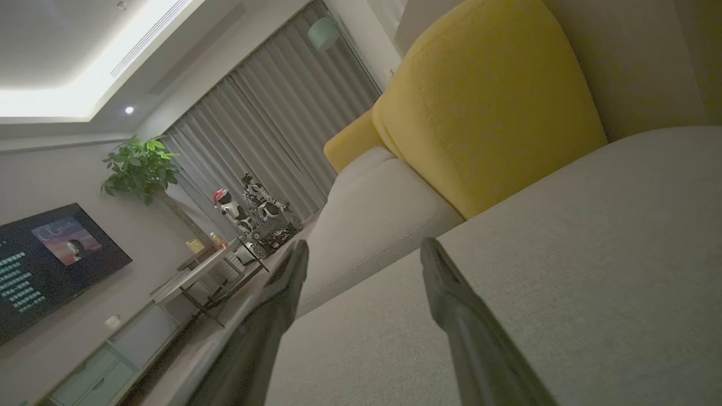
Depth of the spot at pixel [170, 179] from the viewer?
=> 314.9 cm
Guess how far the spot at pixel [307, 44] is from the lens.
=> 333.3 cm
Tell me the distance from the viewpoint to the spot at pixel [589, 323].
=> 21.0 cm
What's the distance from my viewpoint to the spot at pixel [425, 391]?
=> 24.4 cm
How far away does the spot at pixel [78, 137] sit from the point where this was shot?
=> 286.7 cm
